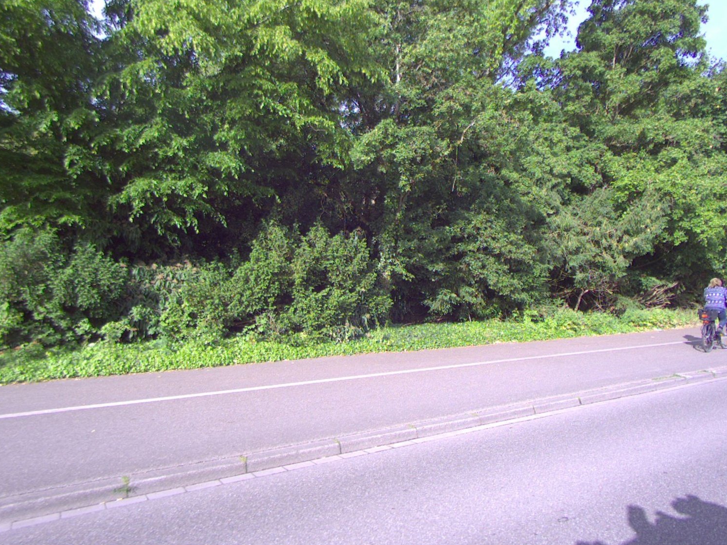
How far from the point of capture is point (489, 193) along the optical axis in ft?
47.7

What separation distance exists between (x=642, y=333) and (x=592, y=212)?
14.3ft

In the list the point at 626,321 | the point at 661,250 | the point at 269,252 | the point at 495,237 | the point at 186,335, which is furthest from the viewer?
the point at 661,250

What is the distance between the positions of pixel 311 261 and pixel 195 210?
126 inches

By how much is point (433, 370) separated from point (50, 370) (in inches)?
248

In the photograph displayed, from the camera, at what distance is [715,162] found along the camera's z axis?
20905 millimetres

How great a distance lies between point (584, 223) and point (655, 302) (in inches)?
216

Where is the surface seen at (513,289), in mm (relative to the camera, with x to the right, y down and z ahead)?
(4386, 472, 14496)

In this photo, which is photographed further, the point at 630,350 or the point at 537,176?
the point at 537,176

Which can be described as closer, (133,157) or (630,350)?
(133,157)

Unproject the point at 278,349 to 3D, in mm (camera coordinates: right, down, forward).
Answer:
(-1683, 1459, 9389)

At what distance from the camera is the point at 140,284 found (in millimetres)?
9325

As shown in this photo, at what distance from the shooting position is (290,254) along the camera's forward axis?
10516 millimetres

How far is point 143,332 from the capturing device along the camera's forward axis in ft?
30.0

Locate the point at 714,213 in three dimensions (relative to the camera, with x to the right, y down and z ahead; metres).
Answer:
(12.04, -1.95, 17.55)

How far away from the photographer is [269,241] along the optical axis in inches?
399

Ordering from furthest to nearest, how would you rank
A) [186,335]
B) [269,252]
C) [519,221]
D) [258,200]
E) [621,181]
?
[621,181] > [519,221] > [258,200] > [269,252] > [186,335]

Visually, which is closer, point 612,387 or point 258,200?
point 612,387

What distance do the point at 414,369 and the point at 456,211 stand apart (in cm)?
699

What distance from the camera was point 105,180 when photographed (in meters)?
10.2

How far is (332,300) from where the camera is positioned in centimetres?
1017

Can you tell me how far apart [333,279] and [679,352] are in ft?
26.6

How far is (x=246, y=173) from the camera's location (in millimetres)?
11531
